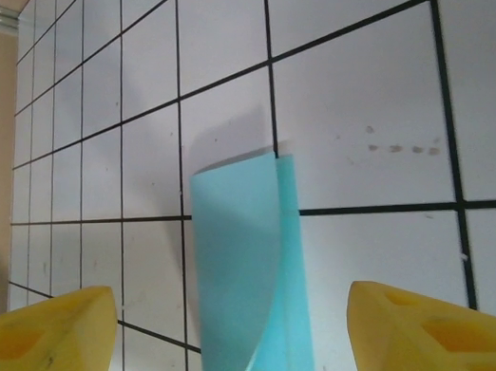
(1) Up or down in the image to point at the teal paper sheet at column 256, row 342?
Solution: down
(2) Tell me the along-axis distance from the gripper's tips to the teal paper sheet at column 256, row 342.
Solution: 9.8 centimeters
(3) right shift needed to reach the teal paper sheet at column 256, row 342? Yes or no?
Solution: yes
